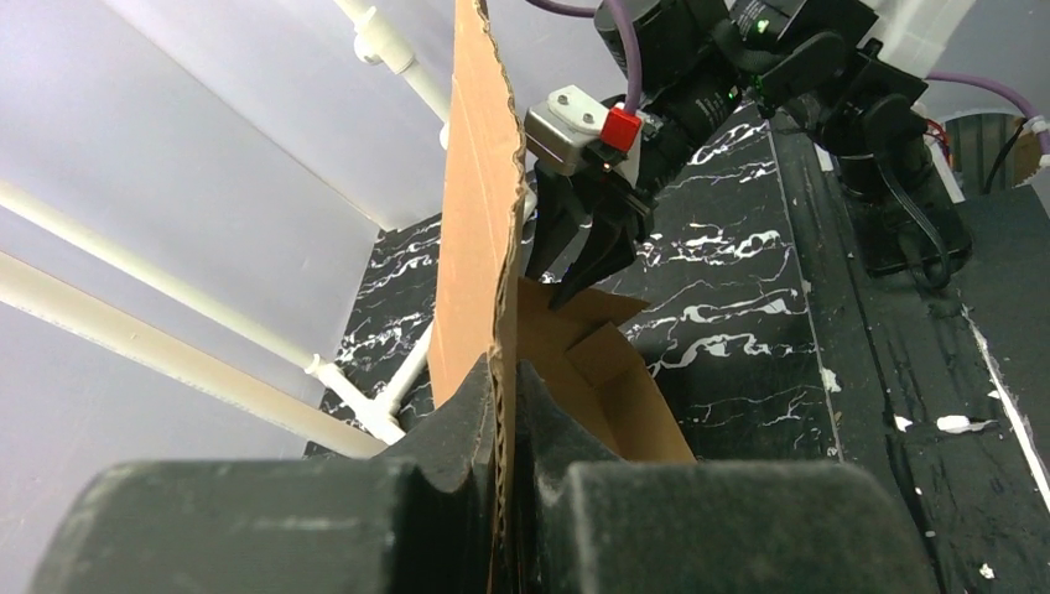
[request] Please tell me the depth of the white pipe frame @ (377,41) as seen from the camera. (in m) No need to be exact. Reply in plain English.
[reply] It's 0.58 m away.
